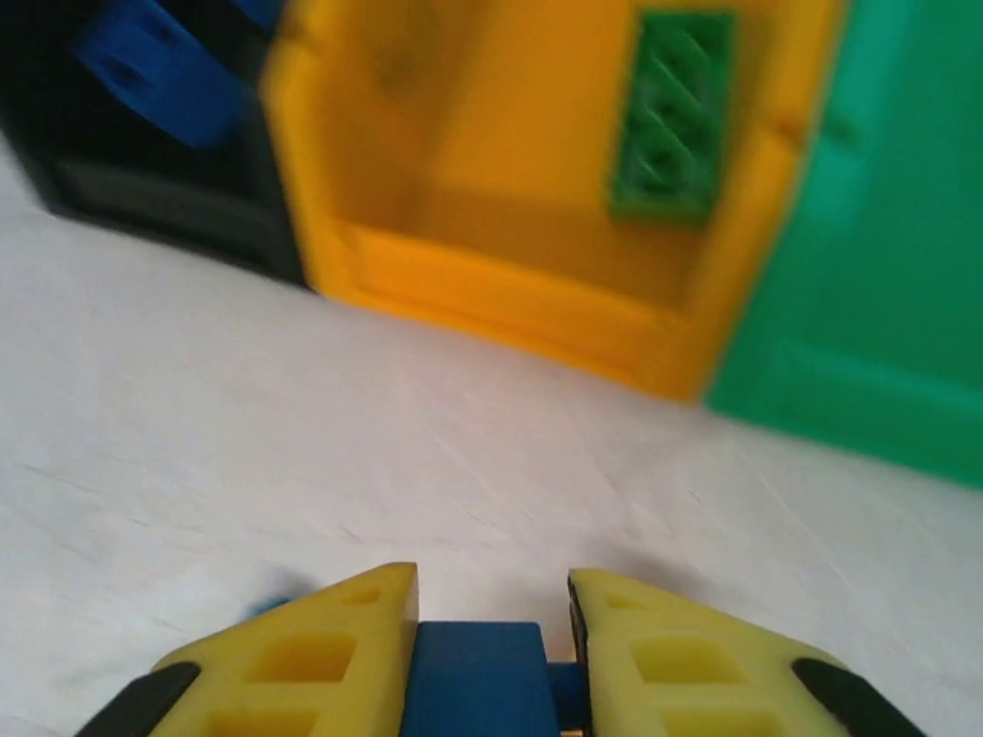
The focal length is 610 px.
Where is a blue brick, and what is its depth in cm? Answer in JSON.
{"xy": [478, 676], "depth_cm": 7.3}
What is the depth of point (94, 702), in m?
0.233
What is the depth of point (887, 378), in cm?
14.1
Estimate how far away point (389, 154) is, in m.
0.189
